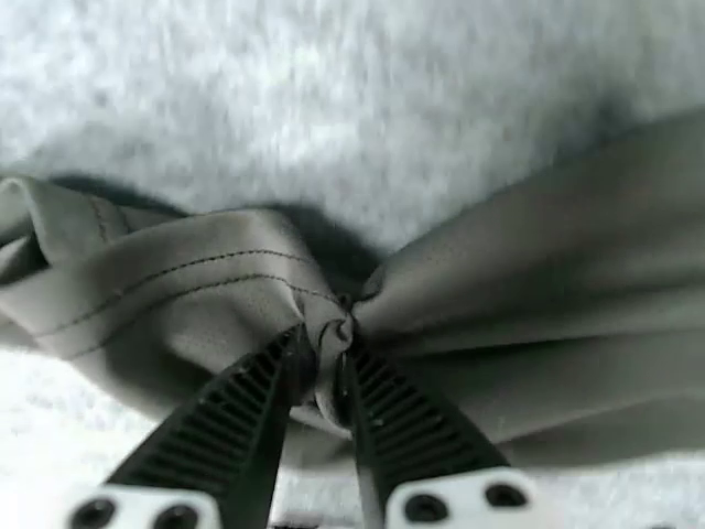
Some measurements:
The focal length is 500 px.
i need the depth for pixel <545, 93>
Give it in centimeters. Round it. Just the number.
12
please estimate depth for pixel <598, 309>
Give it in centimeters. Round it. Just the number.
13
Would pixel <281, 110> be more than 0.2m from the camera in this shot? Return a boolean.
False
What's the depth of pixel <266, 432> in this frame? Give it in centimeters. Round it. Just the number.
10
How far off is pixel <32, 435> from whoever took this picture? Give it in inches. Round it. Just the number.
9
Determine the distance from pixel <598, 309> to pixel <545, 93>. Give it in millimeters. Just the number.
59
